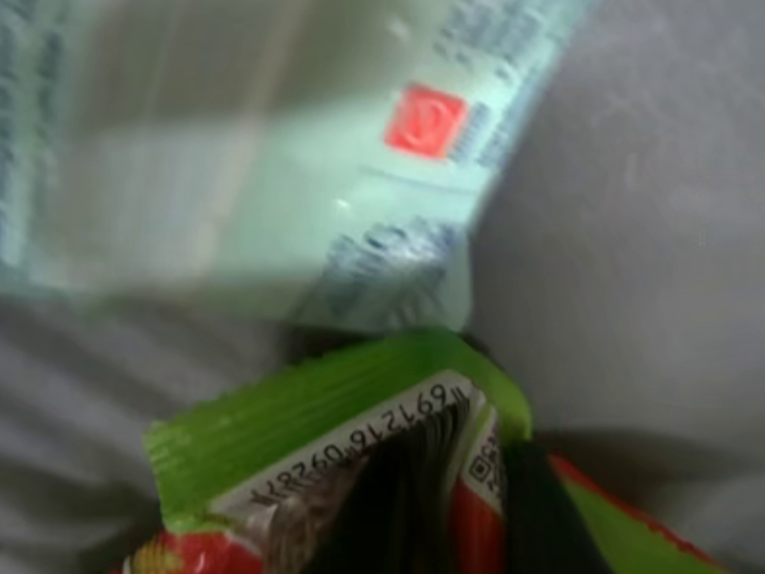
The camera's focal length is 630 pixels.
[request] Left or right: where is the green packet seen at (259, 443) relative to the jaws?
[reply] Easy: left.
